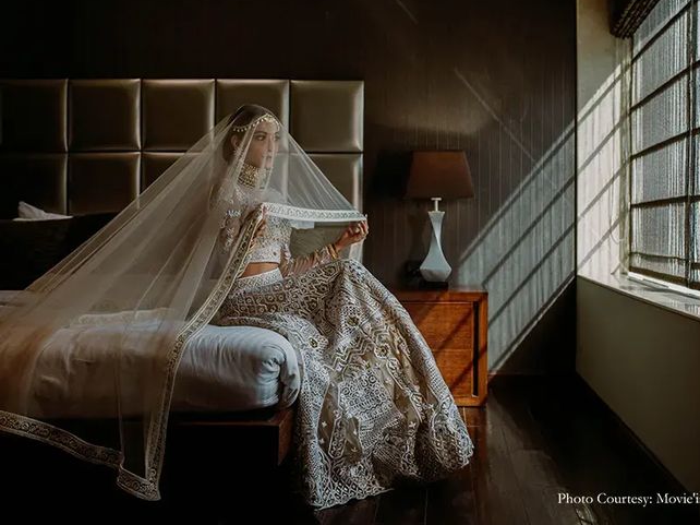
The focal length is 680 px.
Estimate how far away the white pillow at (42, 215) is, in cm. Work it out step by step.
Edges: (17, 208), (70, 218)
Actual size ~ 30.5 cm
Apparent size = sqrt((70 - 17)**2 + (218 - 208)**2) = 54 px
Distance = focal length * actual size / apparent size = 680 * 30.5 / 54 = 384.1 cm
